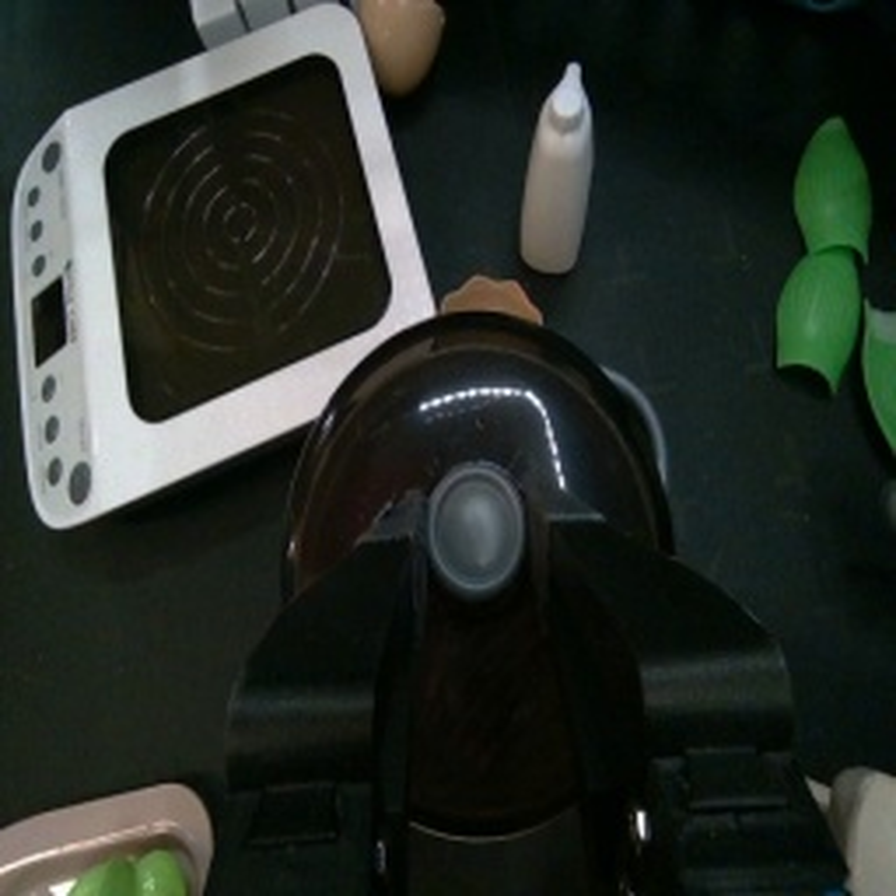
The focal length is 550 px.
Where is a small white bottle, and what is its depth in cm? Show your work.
Position in the image: (561, 169)
Edges: (531, 163), (590, 172)
Apparent size = √((590 − 531)² + (172 − 163)²) = 60 px
Actual size ≈ 2.3 cm
Depth = focal length × actual size ÷ apparent size = 550 × 2.3 ÷ 60 = 21.1 cm
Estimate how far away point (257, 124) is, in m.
0.245
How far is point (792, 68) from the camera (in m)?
0.270
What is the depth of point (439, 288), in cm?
25.4
